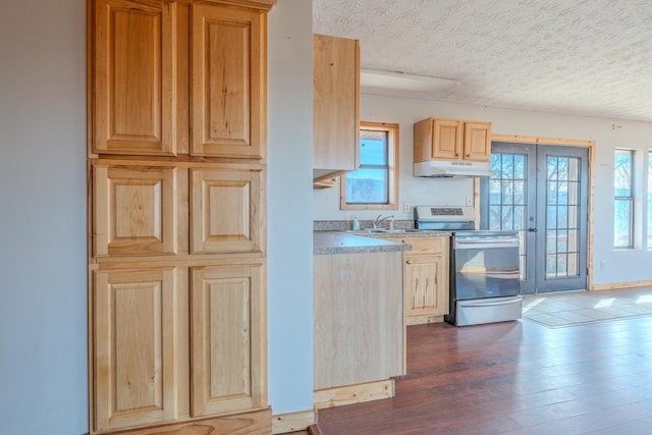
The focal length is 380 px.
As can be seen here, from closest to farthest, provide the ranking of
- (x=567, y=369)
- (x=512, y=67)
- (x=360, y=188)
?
(x=567, y=369)
(x=512, y=67)
(x=360, y=188)

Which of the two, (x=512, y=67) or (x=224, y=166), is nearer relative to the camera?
(x=224, y=166)

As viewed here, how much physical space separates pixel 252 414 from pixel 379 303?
902 millimetres

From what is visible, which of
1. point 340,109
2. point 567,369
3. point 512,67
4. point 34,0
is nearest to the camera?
point 34,0

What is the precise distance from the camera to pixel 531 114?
4984mm

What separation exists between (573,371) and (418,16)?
267 cm

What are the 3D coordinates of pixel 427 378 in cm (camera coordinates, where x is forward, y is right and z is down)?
(255, 69, 109)

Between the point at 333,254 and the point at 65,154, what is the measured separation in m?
1.33

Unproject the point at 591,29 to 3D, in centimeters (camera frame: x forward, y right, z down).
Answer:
(271, 191, -135)

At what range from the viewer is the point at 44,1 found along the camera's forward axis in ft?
5.15

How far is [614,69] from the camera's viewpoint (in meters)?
3.51

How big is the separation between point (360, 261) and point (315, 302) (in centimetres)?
35

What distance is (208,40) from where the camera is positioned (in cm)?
171

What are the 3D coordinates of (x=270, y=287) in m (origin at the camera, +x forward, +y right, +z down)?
(1.85, -0.27, 0.35)

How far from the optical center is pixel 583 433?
1.89 metres

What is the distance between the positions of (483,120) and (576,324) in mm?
2560

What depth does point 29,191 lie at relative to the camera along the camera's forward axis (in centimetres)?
157

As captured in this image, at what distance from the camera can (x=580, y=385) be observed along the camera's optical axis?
242 centimetres

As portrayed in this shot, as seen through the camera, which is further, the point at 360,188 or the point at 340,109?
the point at 360,188

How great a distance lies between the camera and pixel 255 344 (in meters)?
1.80

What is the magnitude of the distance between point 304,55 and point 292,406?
1.77 meters

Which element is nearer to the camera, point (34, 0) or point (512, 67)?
point (34, 0)

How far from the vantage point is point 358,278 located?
85.4 inches
